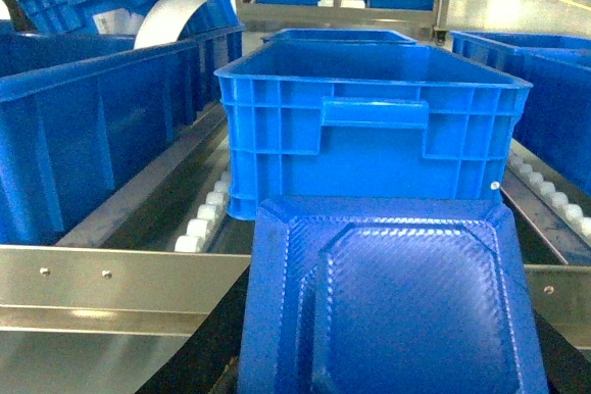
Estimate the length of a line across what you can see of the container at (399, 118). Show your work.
Physical span ≈ 29.8 cm
Opposite edges: (229, 133), (520, 109)
Apparent span = √((520 - 229)² + (133 - 109)²) = 292 px
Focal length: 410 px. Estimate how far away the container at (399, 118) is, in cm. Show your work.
Distance from the camera = focal length × physical span / apparent span = 410 × 29.8 / 292 = 41.8 cm
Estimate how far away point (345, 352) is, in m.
0.061
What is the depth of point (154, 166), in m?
0.564
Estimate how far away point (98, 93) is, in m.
0.463
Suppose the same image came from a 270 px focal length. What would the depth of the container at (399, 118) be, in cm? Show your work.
Distance from the camera = focal length × physical span / apparent span = 270 × 29.8 / 292 = 27.6 cm
